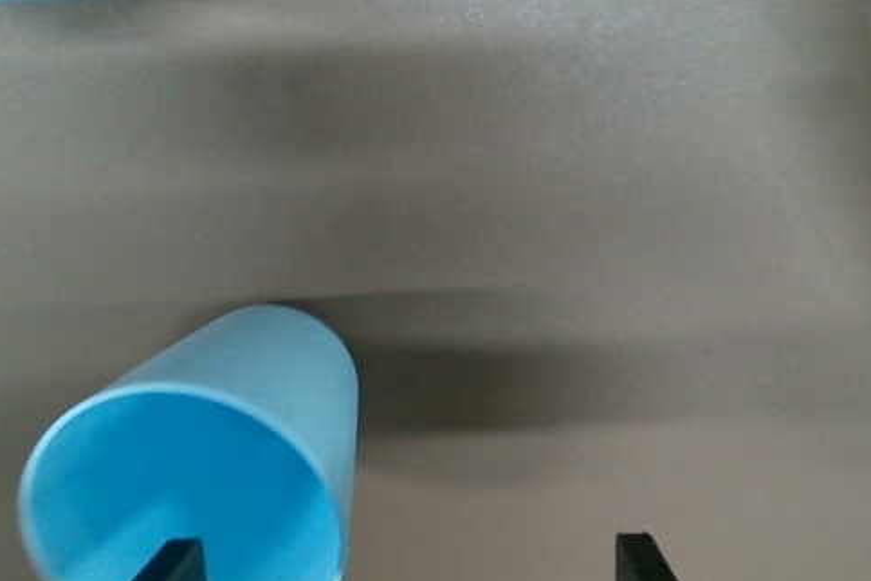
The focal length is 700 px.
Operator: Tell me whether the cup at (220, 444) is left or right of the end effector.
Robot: left
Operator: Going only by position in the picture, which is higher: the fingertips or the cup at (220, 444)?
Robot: the cup at (220, 444)
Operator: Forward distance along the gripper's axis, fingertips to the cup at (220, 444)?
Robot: 7.4cm
